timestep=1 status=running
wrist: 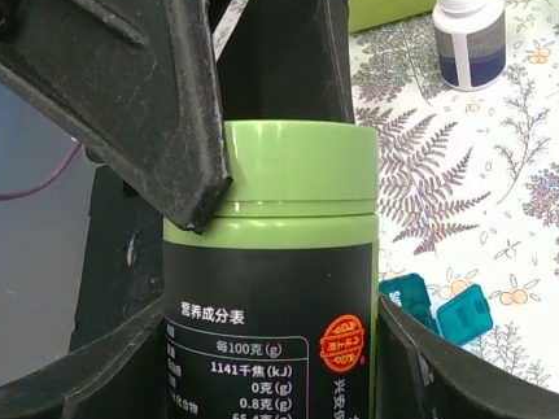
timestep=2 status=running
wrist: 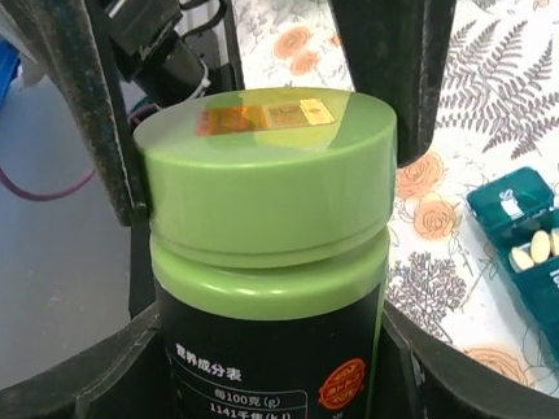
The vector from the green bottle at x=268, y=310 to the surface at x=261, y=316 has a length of 2 millimeters.
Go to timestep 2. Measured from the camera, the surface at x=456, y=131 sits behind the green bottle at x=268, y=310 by 260 millimeters.
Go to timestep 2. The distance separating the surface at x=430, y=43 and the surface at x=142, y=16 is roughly 372 millimeters.
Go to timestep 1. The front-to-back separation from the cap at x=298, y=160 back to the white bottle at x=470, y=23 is 275 millimeters.
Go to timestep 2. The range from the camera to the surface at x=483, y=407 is 66 millimeters.
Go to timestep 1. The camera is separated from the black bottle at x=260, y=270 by 93 millimeters.
